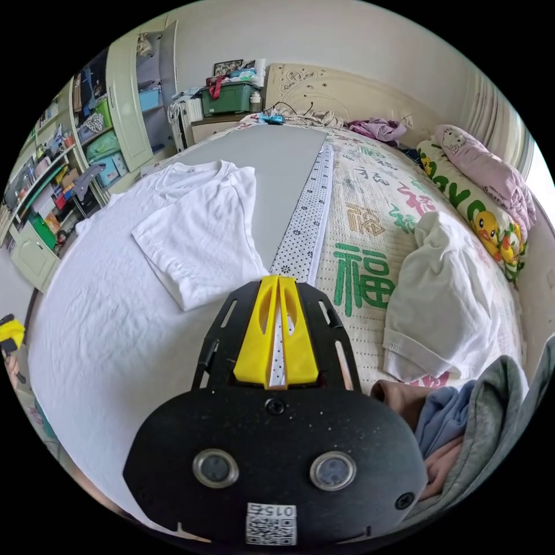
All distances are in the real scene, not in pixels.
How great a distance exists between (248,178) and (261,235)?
0.18 meters

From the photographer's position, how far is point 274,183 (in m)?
0.36

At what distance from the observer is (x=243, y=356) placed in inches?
2.57

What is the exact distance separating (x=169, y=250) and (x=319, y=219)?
0.28 meters

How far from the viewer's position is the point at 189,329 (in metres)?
0.18

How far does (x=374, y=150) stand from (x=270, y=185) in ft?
3.50

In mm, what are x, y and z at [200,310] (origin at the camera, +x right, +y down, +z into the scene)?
(-98, 38, 191)

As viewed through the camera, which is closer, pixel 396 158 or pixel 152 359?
pixel 152 359

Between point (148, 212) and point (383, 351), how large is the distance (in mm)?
524

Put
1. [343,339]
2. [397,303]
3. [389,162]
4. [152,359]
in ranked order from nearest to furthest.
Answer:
1. [343,339]
2. [152,359]
3. [397,303]
4. [389,162]

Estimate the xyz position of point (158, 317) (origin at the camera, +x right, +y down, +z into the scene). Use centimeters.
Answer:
(-15.8, 4.9, 18.0)

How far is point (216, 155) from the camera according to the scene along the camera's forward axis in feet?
1.56

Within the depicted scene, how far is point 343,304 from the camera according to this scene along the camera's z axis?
0.713 ft

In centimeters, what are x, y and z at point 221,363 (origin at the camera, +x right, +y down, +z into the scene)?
(-2.4, 3.6, 6.2)

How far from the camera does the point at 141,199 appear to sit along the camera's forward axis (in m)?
0.32

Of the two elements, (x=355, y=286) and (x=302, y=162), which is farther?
(x=302, y=162)

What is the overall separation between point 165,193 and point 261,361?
0.47m

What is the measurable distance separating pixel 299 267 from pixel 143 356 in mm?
250

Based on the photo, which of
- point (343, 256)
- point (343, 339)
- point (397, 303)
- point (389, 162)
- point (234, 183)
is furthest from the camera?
point (389, 162)

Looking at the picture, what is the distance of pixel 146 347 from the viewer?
0.16 meters

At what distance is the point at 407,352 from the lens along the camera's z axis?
0.16 metres

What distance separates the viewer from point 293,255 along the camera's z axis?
248 mm

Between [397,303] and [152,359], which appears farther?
[397,303]
